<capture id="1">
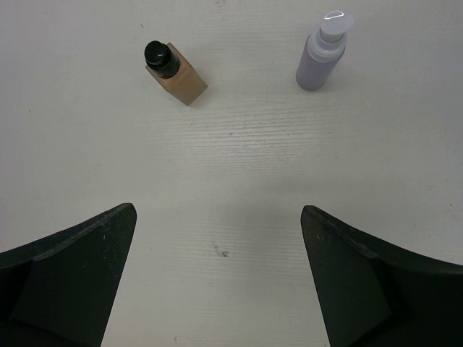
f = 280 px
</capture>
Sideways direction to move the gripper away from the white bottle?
left
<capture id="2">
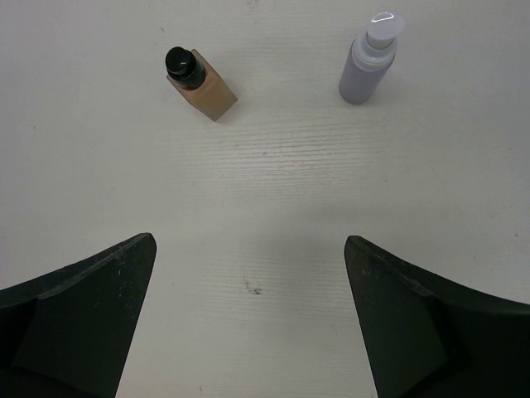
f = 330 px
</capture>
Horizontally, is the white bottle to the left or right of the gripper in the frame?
right
